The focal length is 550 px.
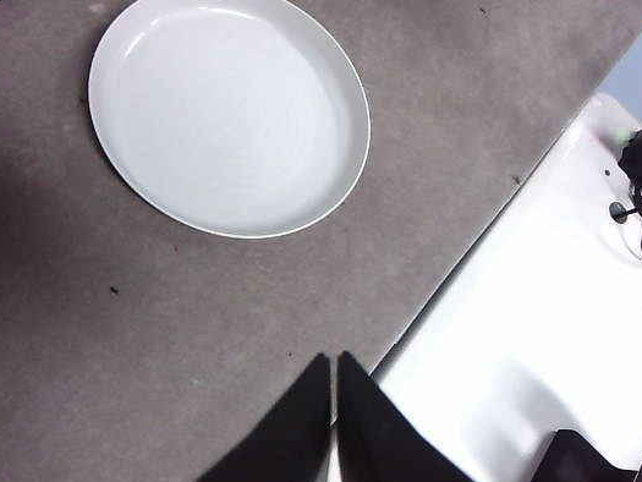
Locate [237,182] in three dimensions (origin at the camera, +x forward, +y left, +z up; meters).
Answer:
(0.370, 0.055, 0.039)

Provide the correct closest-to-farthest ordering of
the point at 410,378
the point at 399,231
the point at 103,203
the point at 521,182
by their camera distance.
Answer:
the point at 103,203
the point at 410,378
the point at 399,231
the point at 521,182

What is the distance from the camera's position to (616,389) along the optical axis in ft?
1.42

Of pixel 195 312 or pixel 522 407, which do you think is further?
pixel 522 407

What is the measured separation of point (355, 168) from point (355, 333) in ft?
0.38

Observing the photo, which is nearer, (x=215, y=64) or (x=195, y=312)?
(x=195, y=312)

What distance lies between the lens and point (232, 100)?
1.262 feet

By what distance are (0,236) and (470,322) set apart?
0.31 metres

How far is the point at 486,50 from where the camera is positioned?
0.49m

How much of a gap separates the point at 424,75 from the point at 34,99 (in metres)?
0.29

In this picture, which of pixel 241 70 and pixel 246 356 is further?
pixel 241 70

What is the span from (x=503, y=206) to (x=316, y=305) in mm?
183

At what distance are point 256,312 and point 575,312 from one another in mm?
258

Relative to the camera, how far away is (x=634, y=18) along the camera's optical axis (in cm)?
57.1

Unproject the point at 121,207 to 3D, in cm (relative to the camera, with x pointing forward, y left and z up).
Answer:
(34.3, 12.2, 2.1)

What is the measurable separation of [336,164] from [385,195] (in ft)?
0.14

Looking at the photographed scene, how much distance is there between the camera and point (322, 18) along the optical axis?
1.424ft

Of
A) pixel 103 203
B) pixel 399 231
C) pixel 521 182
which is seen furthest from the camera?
pixel 521 182

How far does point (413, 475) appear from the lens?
2.97 inches

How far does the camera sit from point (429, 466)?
78mm

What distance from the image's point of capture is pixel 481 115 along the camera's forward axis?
1.522 feet

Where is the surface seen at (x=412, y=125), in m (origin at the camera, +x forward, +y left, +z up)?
(0.437, -0.073, 0.092)

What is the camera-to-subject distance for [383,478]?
7.5 centimetres
